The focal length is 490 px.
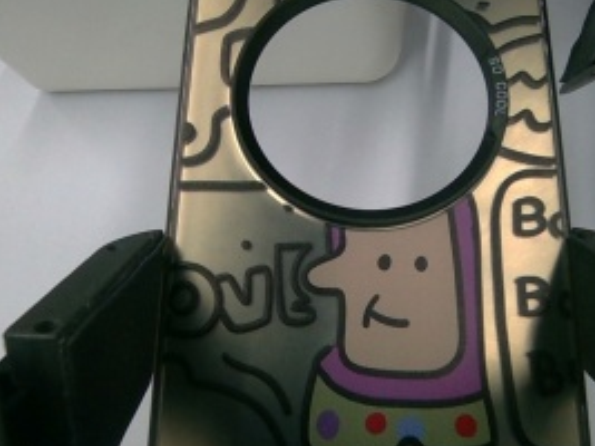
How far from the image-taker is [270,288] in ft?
0.285

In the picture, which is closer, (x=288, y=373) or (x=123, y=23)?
(x=288, y=373)

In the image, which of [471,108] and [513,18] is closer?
[513,18]

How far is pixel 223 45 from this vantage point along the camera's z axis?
0.098 metres

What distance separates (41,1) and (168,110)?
8.9cm

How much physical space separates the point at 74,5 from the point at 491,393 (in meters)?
0.276

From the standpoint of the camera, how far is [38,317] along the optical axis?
2.46 inches

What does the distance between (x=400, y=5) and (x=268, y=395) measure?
0.223 m

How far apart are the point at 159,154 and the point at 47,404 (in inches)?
10.22

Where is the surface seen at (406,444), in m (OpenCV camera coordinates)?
(0.018, 0.037, 0.079)

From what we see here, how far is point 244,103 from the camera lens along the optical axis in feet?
0.317

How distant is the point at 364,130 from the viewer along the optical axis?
27.2cm

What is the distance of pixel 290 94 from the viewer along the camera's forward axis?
0.296 m

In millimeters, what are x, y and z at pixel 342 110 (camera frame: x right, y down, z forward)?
(26, -65, 282)

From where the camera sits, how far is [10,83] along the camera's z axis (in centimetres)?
37.5

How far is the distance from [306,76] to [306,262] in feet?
0.712

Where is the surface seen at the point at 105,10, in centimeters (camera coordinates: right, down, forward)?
(-10.1, -11.3, 25.9)

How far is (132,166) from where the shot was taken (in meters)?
0.306

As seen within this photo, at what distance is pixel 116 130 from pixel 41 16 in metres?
0.077

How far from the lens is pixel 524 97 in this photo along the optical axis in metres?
0.093
